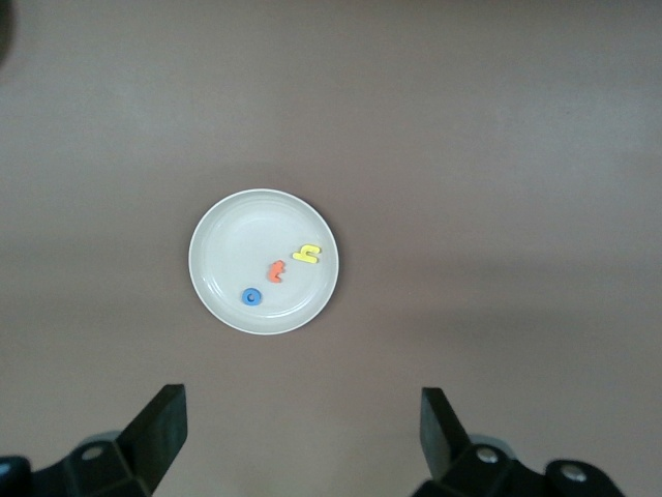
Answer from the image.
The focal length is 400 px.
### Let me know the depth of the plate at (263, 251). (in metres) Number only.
0.549

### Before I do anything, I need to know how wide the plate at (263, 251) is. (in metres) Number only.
0.200

